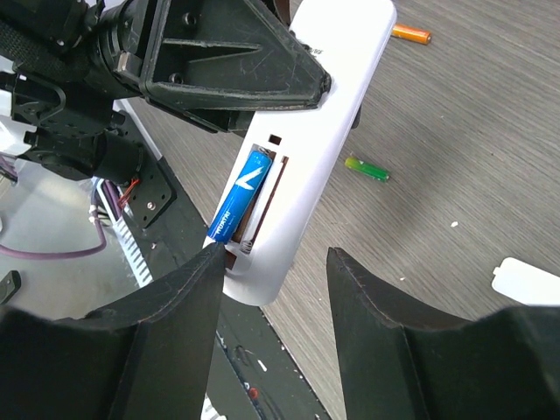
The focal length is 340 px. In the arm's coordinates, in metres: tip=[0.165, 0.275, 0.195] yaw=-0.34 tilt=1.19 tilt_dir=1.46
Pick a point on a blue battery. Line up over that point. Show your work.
Blue battery: pixel (243, 190)
Going straight down, the gripper lands at: (274, 251)
Error right in the image ≈ -0.006 m
Error up in the image ≈ 0.023 m
Image right, in the arm's axes = (cos(yaw), sin(yaw)) = (cos(-0.34), sin(-0.34)) = (0.943, -0.333)
Image up, in the arm's axes = (-sin(yaw), cos(yaw)) = (0.333, 0.943)
Move = error right * image right + error up * image up = -0.006 * (0.943, -0.333) + 0.023 * (0.333, 0.943) = (0.002, 0.024) m
Target = tip + move = (0.165, 0.275) + (0.002, 0.024) = (0.167, 0.299) m
Distance to move = sqrt(0.002^2 + 0.024^2) = 0.024 m
Lined up before moving (within 0.02 m)? 0.024 >= 0.02, so no
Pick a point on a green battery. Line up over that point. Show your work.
Green battery: pixel (354, 164)
Going straight down, the gripper lands at: (274, 251)
Error right in the image ≈ -0.012 m (as if seen from straight overhead; perspective puts the point's pixel right of the landing spot)
Error up in the image ≈ 0.103 m
Image right, in the arm's axes = (cos(yaw), sin(yaw)) = (cos(-0.34), sin(-0.34)) = (0.943, -0.333)
Image up, in the arm's axes = (-sin(yaw), cos(yaw)) = (0.333, 0.943)
Move = error right * image right + error up * image up = -0.012 * (0.943, -0.333) + 0.103 * (0.333, 0.943) = (0.023, 0.101) m
Target = tip + move = (0.165, 0.275) + (0.023, 0.101) = (0.188, 0.376) m
Distance to move = sqrt(0.023^2 + 0.101^2) = 0.104 m
Lined up before moving (within 0.02 m)? 0.104 >= 0.02, so no
